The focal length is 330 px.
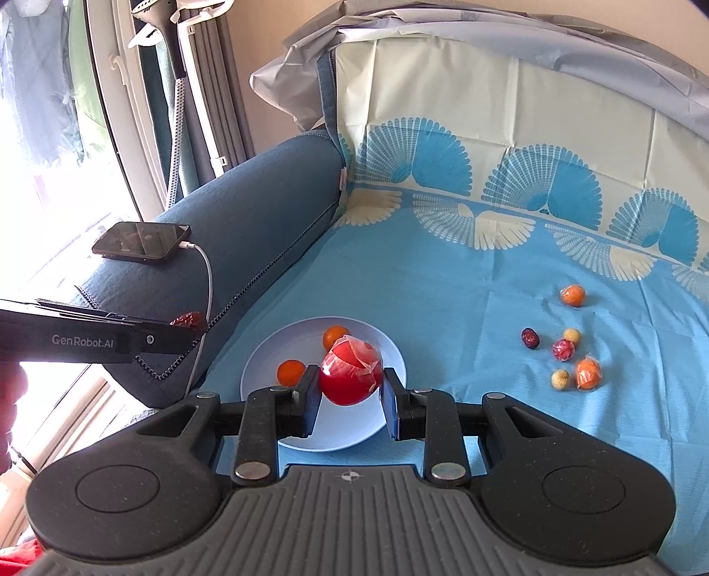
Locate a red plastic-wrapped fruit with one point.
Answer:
(350,377)

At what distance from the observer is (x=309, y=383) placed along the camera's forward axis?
0.119 meters

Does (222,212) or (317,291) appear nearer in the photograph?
(222,212)

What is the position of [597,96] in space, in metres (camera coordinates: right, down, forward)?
(0.494, -0.404, 0.438)

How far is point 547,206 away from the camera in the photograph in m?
0.604

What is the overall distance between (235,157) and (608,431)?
1202 mm

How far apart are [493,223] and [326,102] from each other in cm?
47.4

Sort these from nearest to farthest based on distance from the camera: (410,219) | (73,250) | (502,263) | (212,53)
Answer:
1. (502,263)
2. (410,219)
3. (212,53)
4. (73,250)

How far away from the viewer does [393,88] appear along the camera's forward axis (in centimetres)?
61.4

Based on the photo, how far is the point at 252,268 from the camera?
51.3 centimetres

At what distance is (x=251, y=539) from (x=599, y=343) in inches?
20.57

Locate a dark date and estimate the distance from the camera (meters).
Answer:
(530,338), 0.410 meters

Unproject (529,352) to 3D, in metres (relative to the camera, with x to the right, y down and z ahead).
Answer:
(0.245, 0.077, 0.408)

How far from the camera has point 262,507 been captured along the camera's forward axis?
47 mm

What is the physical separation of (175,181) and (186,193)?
138 millimetres

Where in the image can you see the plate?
(390,350)

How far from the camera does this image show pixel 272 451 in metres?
0.065

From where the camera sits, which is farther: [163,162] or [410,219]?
[163,162]

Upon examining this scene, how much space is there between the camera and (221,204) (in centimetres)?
48.7

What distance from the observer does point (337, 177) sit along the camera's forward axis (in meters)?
0.715
